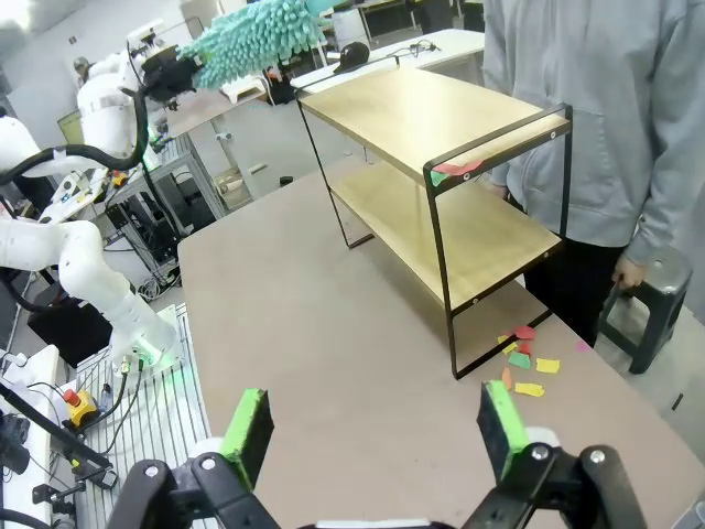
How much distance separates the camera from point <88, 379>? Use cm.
That's 98.1 cm.

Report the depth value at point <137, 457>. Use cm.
Point <137, 457> sits about 76.0 cm away.

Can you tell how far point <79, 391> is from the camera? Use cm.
Point <79, 391> sits about 88.5 cm away.

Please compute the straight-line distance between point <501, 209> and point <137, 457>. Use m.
~0.915 m

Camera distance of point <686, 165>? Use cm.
45.7 cm, roughly.

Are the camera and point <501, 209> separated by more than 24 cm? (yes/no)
yes

